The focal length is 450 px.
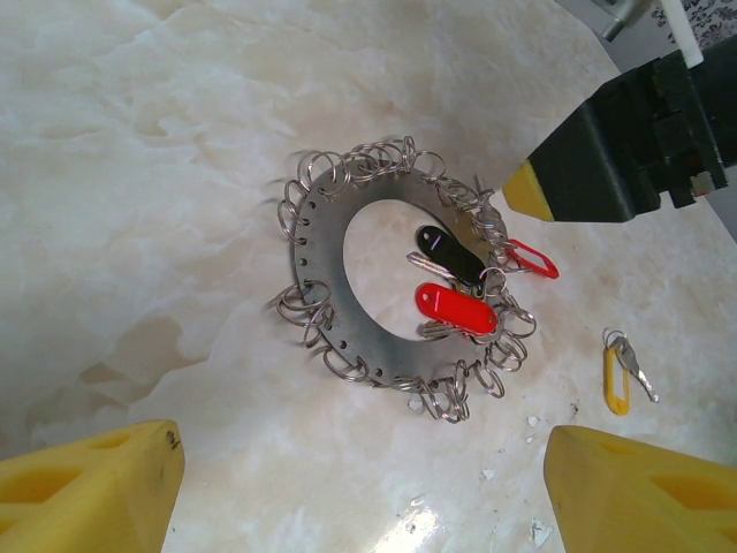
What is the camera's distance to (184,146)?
0.721 ft

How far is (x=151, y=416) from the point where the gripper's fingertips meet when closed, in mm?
114

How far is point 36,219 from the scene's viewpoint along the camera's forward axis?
177 mm

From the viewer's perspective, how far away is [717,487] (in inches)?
2.71

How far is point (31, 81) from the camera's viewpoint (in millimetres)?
196

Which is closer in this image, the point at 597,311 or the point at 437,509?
the point at 437,509

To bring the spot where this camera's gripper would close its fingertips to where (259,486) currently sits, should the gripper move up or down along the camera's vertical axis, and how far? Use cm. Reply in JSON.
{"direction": "down", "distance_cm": 4.9}

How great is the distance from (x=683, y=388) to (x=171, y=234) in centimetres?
38.2

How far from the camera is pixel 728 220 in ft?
1.827

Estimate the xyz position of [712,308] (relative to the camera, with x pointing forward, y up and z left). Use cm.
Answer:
(42.1, -2.6, -33.0)

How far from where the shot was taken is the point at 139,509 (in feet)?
0.258

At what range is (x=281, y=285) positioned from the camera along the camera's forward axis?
218 mm

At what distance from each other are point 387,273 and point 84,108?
16.5cm

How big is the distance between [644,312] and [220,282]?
0.332 m

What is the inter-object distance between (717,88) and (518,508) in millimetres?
217

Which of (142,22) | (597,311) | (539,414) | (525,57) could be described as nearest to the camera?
(142,22)

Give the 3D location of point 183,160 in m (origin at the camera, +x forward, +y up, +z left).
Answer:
(0.217, 0.057, 0.085)

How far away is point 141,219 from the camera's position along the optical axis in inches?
7.76

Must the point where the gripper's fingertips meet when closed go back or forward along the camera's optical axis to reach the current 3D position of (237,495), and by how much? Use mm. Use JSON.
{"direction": "forward", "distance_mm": 82}

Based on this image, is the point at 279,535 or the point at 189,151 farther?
the point at 189,151

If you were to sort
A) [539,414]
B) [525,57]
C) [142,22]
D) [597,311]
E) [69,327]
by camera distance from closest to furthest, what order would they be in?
[69,327]
[142,22]
[539,414]
[597,311]
[525,57]

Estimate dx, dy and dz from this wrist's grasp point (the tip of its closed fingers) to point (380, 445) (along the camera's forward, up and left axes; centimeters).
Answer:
(11.9, -4.3, -0.8)

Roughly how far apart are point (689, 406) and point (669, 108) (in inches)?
10.25

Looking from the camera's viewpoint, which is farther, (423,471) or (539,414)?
(539,414)

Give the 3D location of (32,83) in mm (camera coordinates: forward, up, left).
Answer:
(195, 86, 143)

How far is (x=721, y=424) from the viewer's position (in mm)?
356

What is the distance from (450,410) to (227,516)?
12.1 cm
